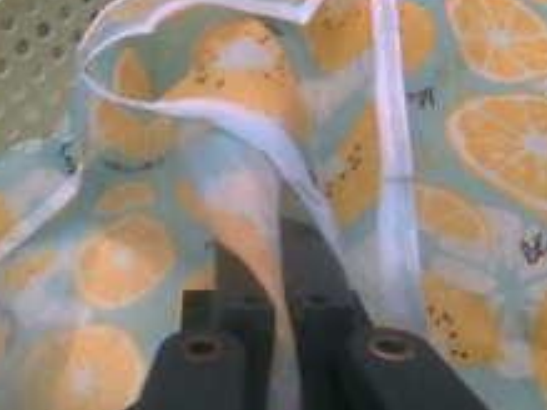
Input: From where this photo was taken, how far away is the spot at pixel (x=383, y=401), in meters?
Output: 0.06
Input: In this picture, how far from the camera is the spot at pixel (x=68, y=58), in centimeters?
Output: 29
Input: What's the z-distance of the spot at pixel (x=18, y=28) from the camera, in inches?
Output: 10
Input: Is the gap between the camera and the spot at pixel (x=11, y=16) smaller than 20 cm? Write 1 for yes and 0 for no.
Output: 0
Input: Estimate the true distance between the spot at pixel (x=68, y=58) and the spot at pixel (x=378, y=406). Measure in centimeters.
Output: 27
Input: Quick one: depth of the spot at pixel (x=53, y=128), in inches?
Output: 12
